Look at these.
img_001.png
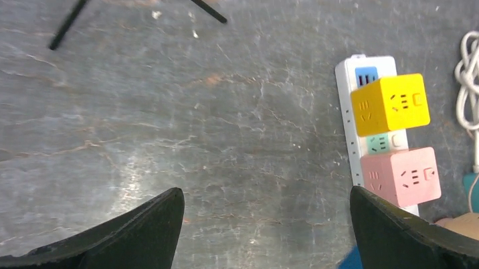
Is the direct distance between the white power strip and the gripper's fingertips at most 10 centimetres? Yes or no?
No.
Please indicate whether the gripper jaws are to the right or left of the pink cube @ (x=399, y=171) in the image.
Left.
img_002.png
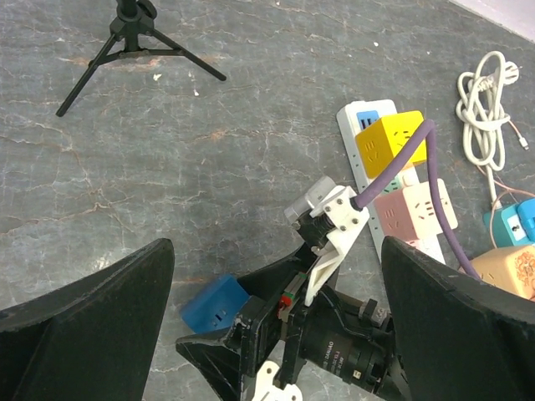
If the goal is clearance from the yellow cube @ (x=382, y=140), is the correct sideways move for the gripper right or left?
Left.
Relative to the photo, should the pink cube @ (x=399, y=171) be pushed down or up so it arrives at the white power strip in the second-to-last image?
Up.
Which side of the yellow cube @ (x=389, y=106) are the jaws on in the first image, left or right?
Left.
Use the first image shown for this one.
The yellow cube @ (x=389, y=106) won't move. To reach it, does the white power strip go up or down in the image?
Down.
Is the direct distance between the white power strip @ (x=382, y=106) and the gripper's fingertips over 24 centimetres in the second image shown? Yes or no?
Yes.
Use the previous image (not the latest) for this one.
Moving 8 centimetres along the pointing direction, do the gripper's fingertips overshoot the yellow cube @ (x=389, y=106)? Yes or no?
No.
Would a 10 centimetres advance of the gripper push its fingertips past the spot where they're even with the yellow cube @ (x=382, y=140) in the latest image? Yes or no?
No.
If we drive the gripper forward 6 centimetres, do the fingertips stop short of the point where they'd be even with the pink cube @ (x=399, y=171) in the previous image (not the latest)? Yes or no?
Yes.
